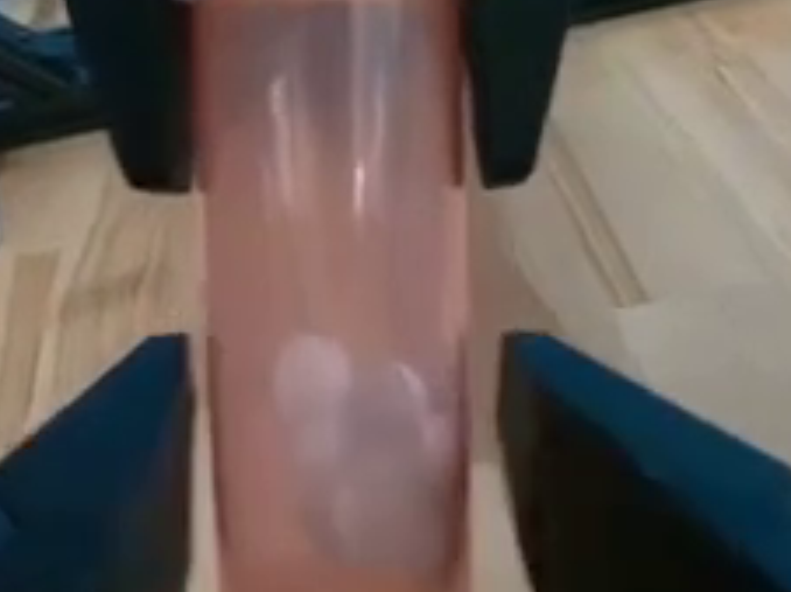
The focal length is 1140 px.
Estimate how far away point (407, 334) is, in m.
0.095
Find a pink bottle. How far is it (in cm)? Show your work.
Location: (323, 303)
Edge pixels: (204, 282), (466, 277)
Apparent size = sqrt((466 - 204)^2 + (282 - 277)^2) = 262 px
Physical size: about 2.3 cm
Distance = focal length * physical size / apparent size = 1140 * 2.3 / 262 = 10.0 cm
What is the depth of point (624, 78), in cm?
42.9
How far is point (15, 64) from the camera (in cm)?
47.2
